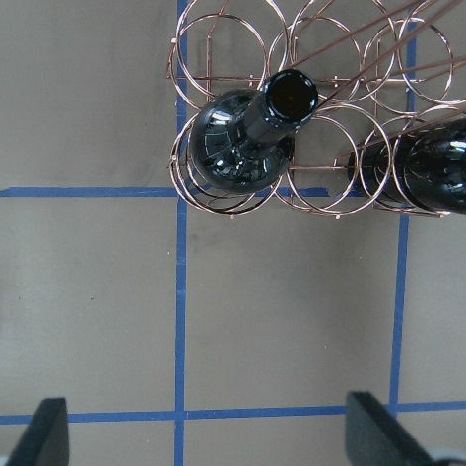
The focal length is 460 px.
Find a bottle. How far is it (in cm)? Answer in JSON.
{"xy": [242, 132], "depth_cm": 26.8}
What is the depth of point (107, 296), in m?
0.470
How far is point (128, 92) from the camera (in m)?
0.451
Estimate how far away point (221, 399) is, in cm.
48.9
